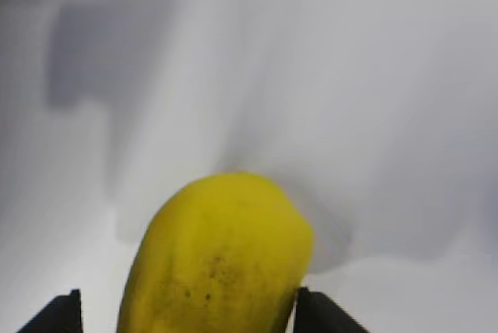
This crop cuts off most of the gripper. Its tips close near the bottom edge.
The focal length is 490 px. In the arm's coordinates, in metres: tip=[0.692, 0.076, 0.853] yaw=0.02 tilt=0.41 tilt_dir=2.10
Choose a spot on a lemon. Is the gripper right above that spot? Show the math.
Lemon: pixel (214, 302)
Going straight down, the gripper lands at: (185, 326)
Gap right in the image: about 0.008 m
Gap up in the image: about 0.007 m
Image right, in the arm's axes = (cos(yaw), sin(yaw)) = (cos(0.02), sin(0.02)) = (1.000, 0.020)
Image up, in the arm's axes = (-sin(yaw), cos(yaw)) = (-0.020, 1.000)
Move = gap right * image right + gap up * image up = 0.008 * (1.000, 0.020) + 0.007 * (-0.020, 1.000) = (0.008, 0.007) m
Target = tip + move = (0.692, 0.076) + (0.008, 0.007) = (0.700, 0.083) m
Length of the move = sqrt(0.008^2 + 0.007^2) = 0.011 m
Lined up (within 0.02 m)? 0.011 < 0.02, so yes
